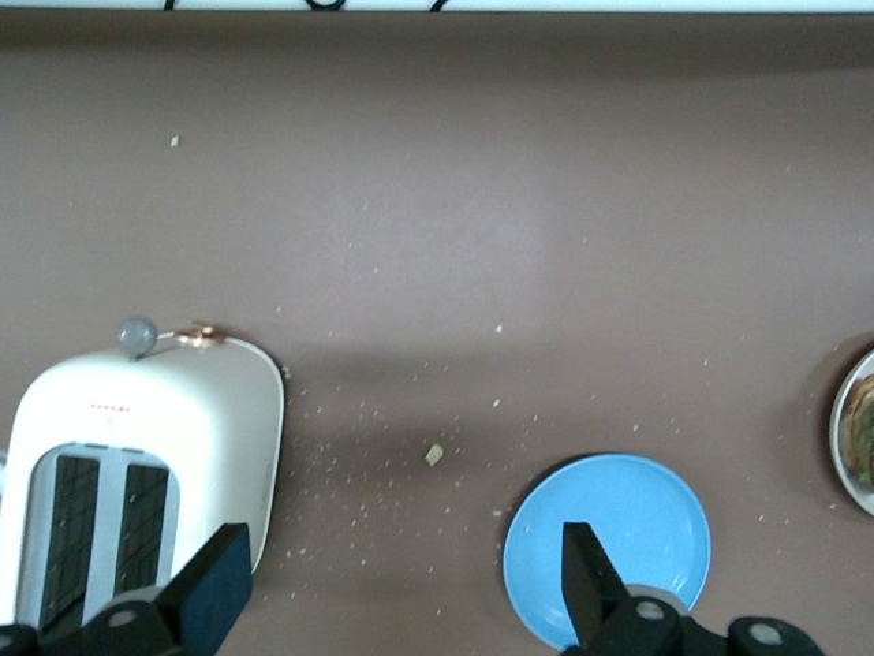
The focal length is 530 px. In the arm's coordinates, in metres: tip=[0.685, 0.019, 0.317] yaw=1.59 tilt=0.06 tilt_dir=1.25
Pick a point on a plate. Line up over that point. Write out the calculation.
Plate: at (647, 518)
Spot straight below the gripper: (411, 364)
Offset right in the picture ≈ 0.224 m
Offset up in the picture ≈ -0.155 m
Picture right, in the arm's axes = (cos(yaw), sin(yaw)) = (cos(1.59), sin(1.59)) = (-0.019, 1.000)
Picture up, in the arm's axes = (-sin(yaw), cos(yaw)) = (-1.000, -0.019)
Move = offset right * picture right + offset up * picture up = 0.224 * (-0.019, 1.000) + (-0.155) * (-1.000, -0.019) = (0.151, 0.227) m
Target = tip + move = (0.685, 0.019) + (0.151, 0.227) = (0.836, 0.246) m
Length of the move = sqrt(0.151^2 + 0.227^2) = 0.273 m
Lined up before the move (within 0.02 m)? 0.273 >= 0.02, so no
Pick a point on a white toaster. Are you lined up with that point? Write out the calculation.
White toaster: at (144, 444)
Spot straight below the gripper: (411, 364)
Offset right in the picture ≈ -0.161 m
Offset up in the picture ≈ -0.019 m
Picture right, in the arm's axes = (cos(yaw), sin(yaw)) = (cos(1.59), sin(1.59)) = (-0.019, 1.000)
Picture up, in the arm's axes = (-sin(yaw), cos(yaw)) = (-1.000, -0.019)
Move = offset right * picture right + offset up * picture up = -0.161 * (-0.019, 1.000) + (-0.019) * (-1.000, -0.019) = (0.022, -0.161) m
Target = tip + move = (0.685, 0.019) + (0.022, -0.161) = (0.707, -0.142) m
Length of the move = sqrt(0.022^2 + (-0.161)^2) = 0.162 m
Lined up (within 0.02 m)? 0.162 >= 0.02, so no
